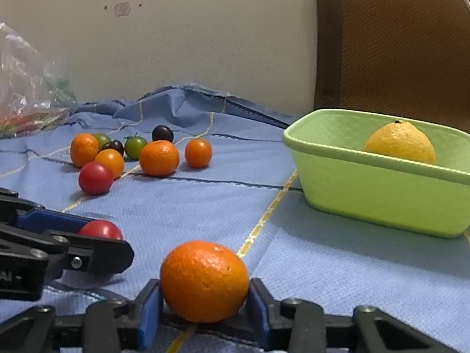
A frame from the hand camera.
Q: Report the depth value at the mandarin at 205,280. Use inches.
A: The camera is separated from the mandarin at 205,280 by 4.9 inches.
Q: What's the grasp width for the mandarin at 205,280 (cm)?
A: Measured across, the mandarin at 205,280 comes to 3.5 centimeters.
